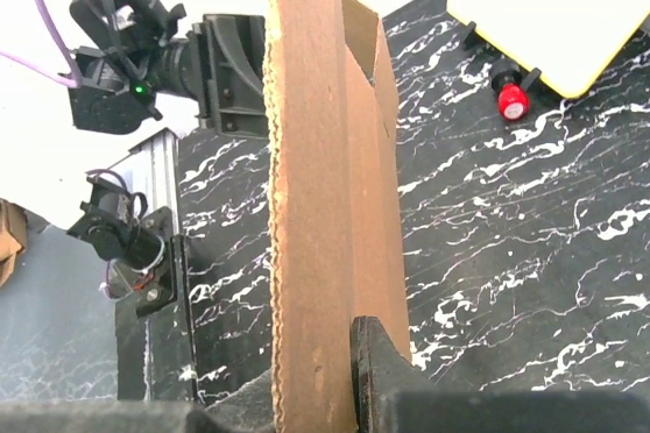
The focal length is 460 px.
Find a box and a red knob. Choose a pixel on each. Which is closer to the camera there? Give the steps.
Box: at (12, 214), depth ≈ 88.9 cm
Red knob: at (510, 100), depth ≈ 56.2 cm
Depths: 56.2 < 88.9
Answer: red knob
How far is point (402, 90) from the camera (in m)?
0.690
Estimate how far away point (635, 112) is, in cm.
52.6
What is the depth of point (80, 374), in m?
0.665
